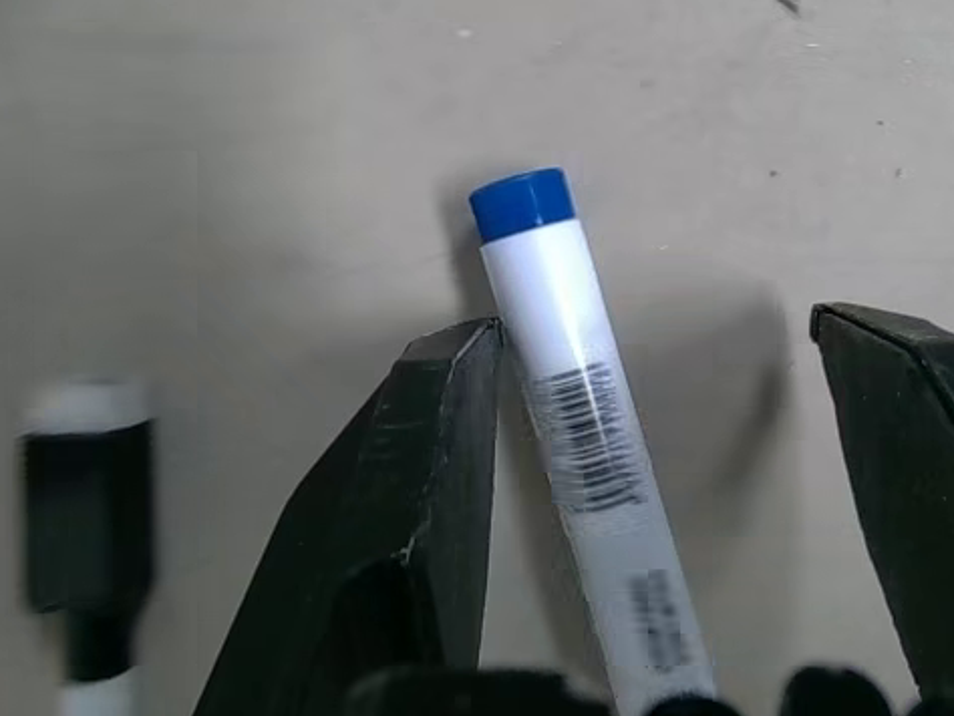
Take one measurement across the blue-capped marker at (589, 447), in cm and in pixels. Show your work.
True size: about 1.4 cm
Opposite edges: (543, 461), (643, 432)
Apparent size = sqrt((643 - 543)^2 + (461 - 432)^2) = 104 px
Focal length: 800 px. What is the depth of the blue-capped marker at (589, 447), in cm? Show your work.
Distance = focal length * true size / apparent size = 800 * 1.4 / 104 = 10.8 cm
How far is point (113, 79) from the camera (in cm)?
11.5
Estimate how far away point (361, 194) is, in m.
0.117
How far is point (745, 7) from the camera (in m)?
0.122
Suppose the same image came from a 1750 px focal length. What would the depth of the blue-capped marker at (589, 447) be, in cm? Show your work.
Distance = focal length * true size / apparent size = 1750 * 1.4 / 104 = 23.6 cm
